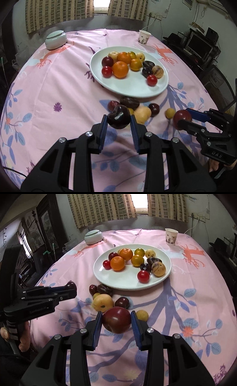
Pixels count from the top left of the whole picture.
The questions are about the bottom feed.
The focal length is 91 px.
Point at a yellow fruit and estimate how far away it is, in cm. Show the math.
Position in the image: (103, 303)
Edge pixels: (93, 308), (111, 297)
Size in pixels = √((111 − 93)² + (308 − 297)²) = 21 px
True size ≈ 4.6 cm
Depth = focal length × true size / size in pixels = 91 × 4.6 / 21 = 19.9 cm
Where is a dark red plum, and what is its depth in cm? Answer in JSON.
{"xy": [117, 319], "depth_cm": 11.1}
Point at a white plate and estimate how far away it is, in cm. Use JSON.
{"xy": [126, 281], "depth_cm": 25.7}
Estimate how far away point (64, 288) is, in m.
0.178
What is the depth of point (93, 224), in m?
1.089
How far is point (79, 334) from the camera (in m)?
0.068
